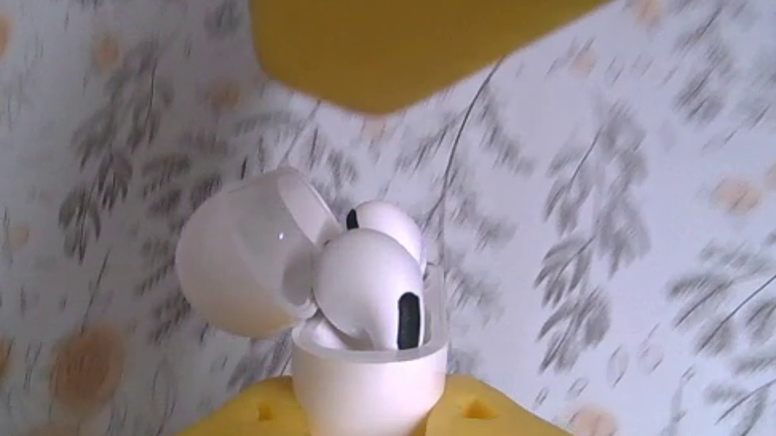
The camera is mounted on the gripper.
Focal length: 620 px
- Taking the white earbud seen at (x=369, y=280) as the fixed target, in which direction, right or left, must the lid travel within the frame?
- right
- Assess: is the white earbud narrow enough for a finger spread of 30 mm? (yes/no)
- yes
